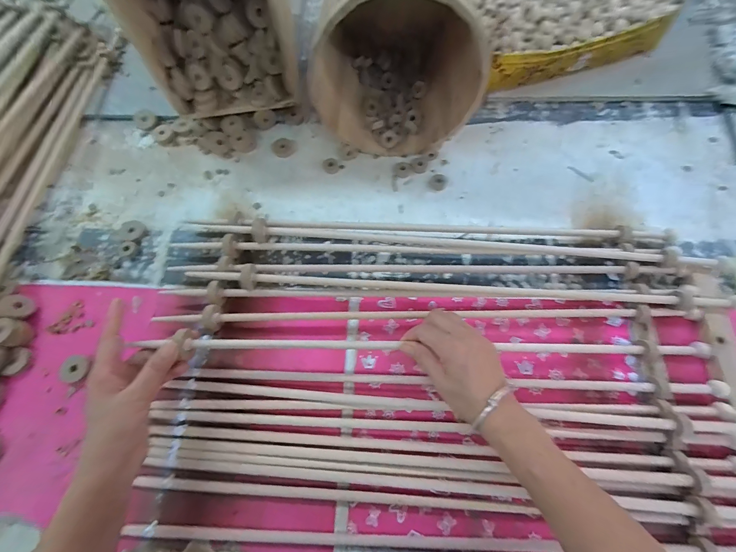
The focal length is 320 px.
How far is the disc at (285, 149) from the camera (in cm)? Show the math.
Opposite edges: (271, 147), (297, 147)
Actual size ≈ 4.4 cm
Size in the image = 297 − 271 = 26 px
Distance = focal length × actual size / size in the image = 320 × 4.4 / 26 = 54.2 cm
